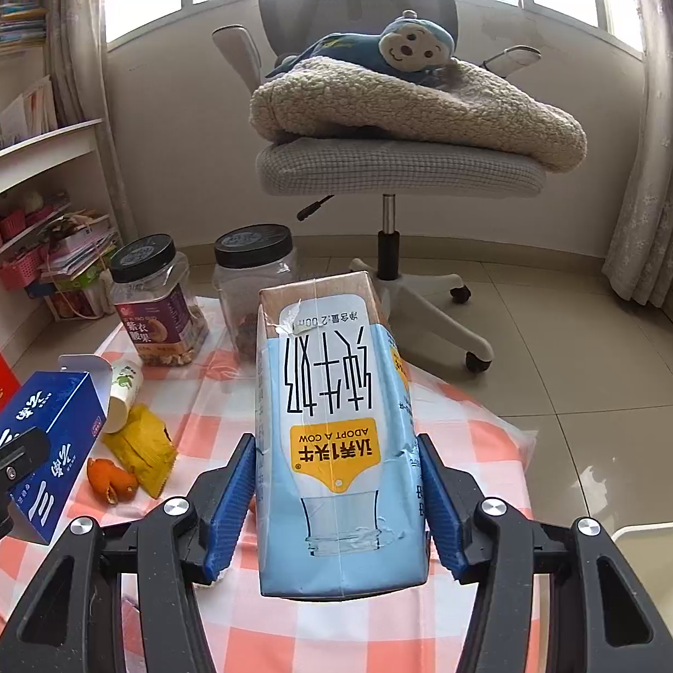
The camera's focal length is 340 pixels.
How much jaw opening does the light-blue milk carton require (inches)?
2 inches.
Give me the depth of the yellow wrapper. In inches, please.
12 inches.
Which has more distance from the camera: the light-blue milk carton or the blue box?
The blue box.
